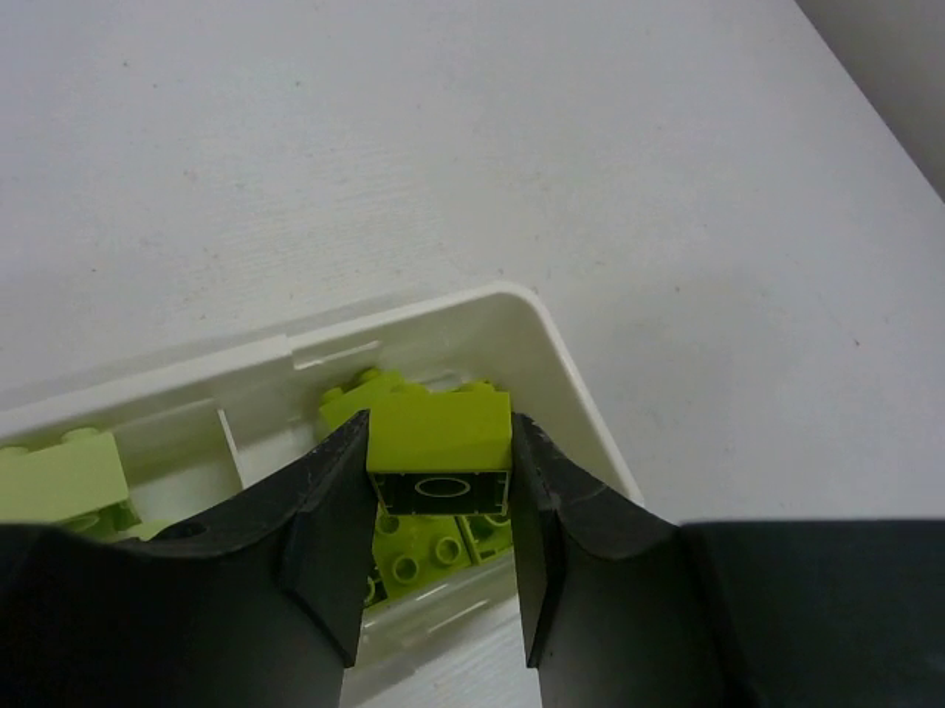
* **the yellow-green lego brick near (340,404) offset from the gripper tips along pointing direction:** 3.1 centimetres.
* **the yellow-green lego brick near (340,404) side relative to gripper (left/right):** Left.
